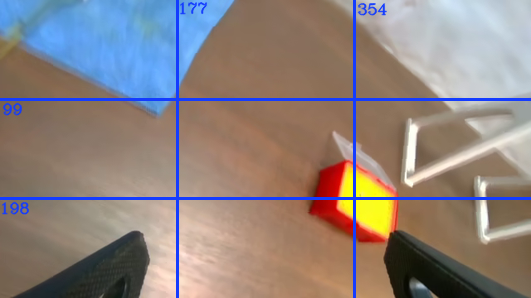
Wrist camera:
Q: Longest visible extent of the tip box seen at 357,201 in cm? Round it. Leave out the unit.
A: 14
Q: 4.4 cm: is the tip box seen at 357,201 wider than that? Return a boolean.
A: true
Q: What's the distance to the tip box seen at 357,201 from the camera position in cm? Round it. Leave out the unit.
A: 39
